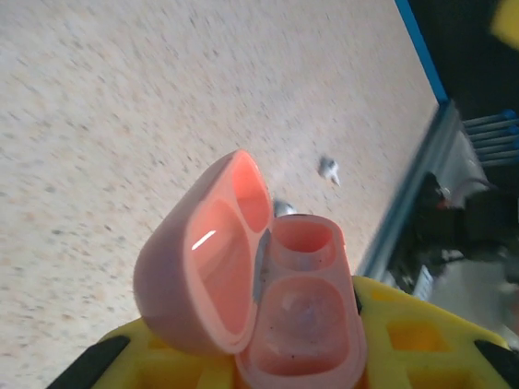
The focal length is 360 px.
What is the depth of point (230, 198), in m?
0.076
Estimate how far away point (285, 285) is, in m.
0.071
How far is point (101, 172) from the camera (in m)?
0.241
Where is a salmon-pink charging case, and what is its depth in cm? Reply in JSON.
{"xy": [236, 280], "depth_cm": 6.5}
